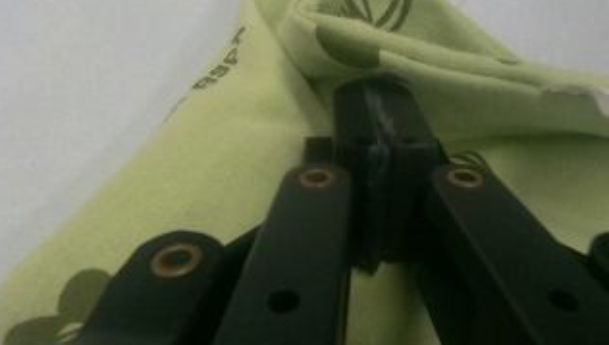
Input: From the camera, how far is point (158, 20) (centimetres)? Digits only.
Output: 14
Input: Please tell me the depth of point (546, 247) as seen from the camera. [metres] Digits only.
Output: 0.06
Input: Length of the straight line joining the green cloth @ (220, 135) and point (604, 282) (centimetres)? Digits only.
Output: 7
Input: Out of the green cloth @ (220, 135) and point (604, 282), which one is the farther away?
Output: green cloth @ (220, 135)
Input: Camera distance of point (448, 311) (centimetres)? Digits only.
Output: 8
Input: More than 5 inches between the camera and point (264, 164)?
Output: nope
